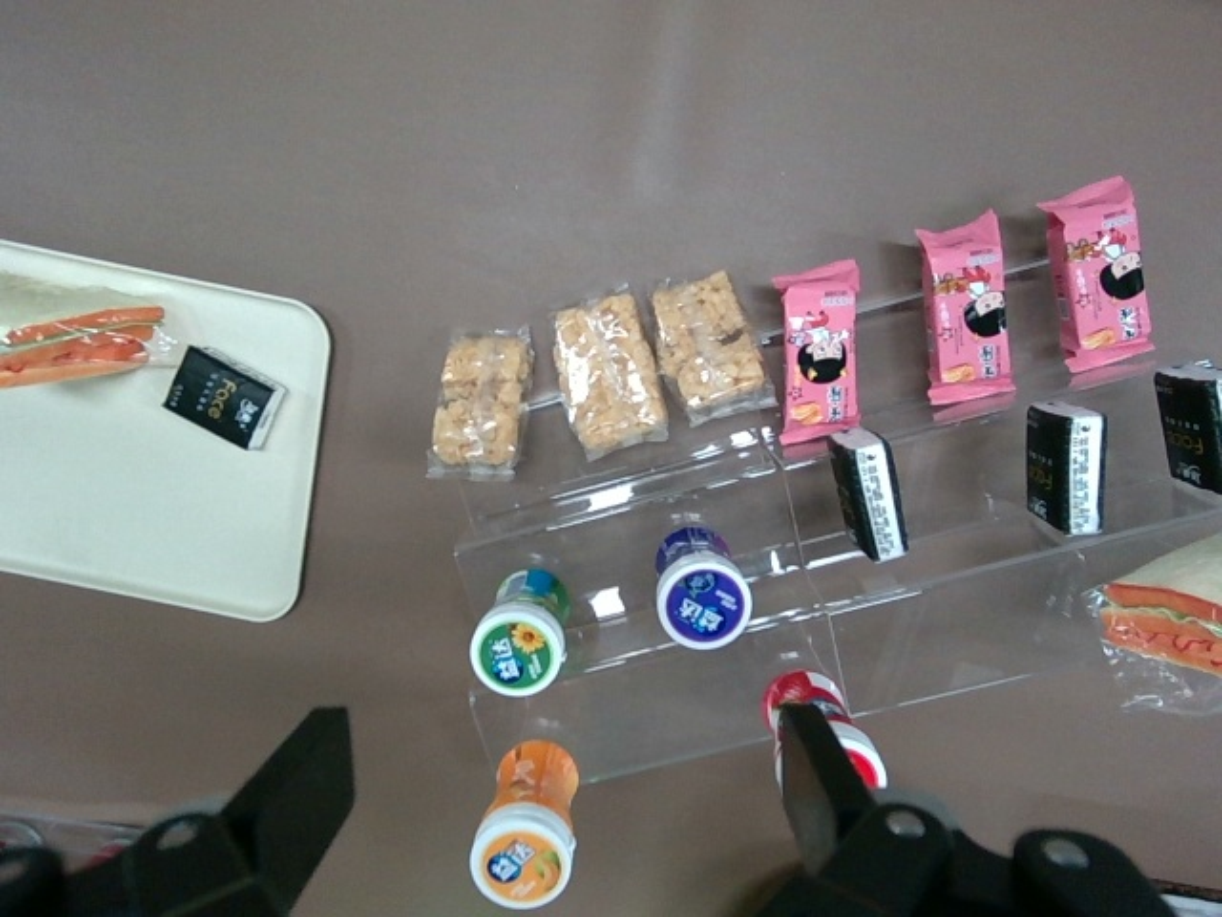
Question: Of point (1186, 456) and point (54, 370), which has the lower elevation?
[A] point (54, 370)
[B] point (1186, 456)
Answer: [A]

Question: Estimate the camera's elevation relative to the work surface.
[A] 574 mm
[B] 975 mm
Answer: [A]

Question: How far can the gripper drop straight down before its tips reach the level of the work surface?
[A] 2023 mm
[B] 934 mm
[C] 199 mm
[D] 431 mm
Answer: [D]

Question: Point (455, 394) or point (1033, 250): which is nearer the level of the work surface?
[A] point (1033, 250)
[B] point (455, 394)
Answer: [A]

